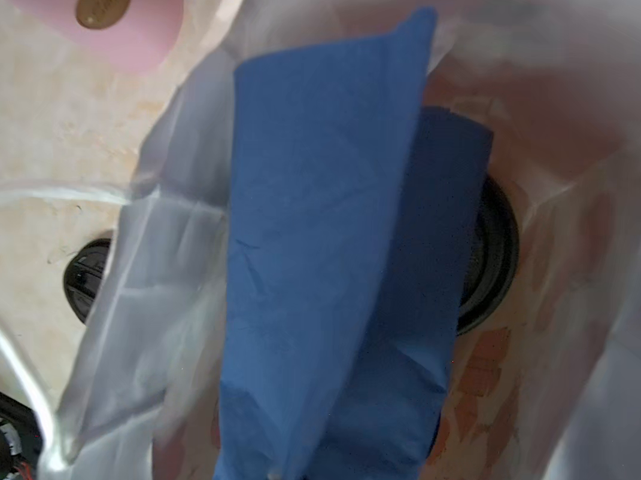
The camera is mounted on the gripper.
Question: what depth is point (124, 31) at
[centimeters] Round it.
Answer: 35 cm

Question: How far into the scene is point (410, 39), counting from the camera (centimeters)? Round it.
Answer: 8 cm

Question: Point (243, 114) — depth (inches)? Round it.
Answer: 4 in

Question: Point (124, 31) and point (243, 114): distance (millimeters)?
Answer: 326 mm

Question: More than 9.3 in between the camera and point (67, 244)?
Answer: yes

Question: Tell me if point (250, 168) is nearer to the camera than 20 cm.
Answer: yes

